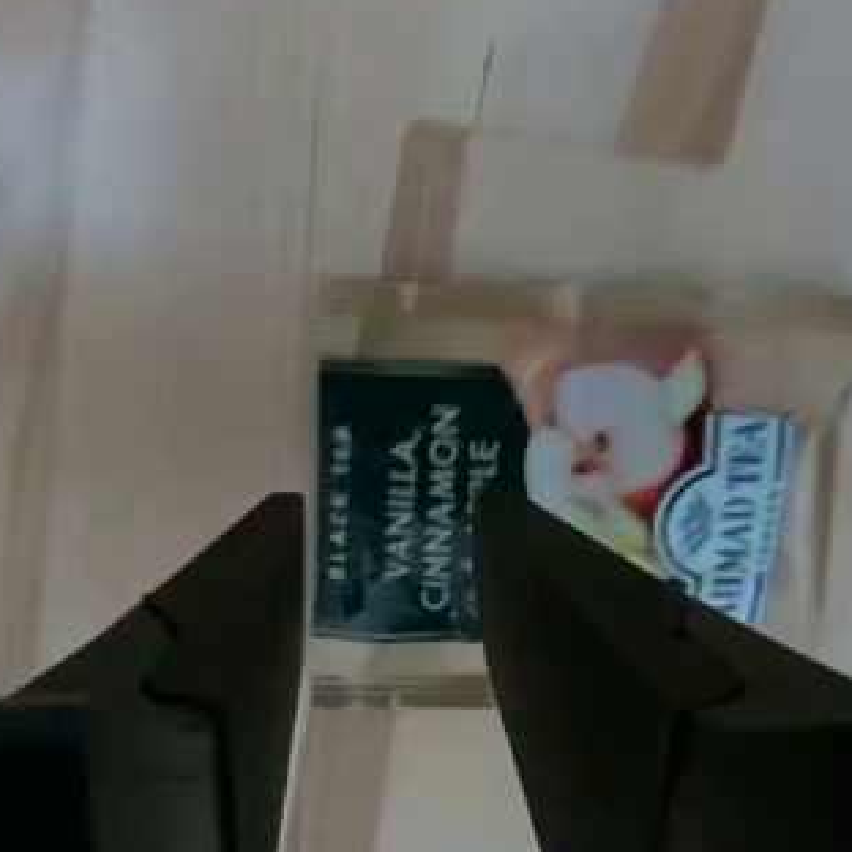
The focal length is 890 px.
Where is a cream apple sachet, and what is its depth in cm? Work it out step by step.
Pixel: (626, 400)
Opposite edges: (319, 457), (825, 464)
Size in pixels = sqrt((825 - 319)^2 + (464 - 457)^2) = 506 px
Real size: about 7.4 cm
Distance = focal length * real size / size in pixels = 890 * 7.4 / 506 = 13.0 cm
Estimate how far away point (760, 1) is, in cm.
11.3
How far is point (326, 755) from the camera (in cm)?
14.3
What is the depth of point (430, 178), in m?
0.12
